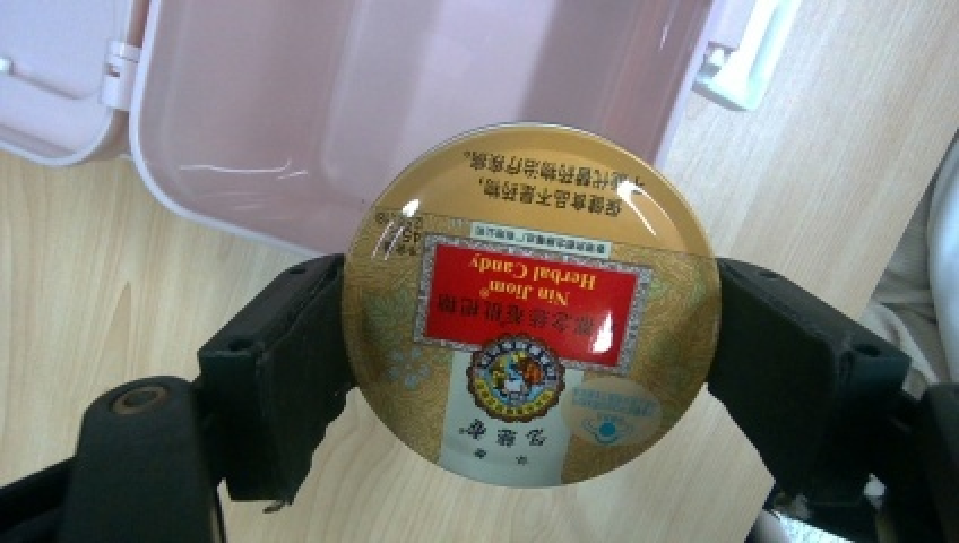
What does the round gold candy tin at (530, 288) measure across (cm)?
Looks like 6.7cm.

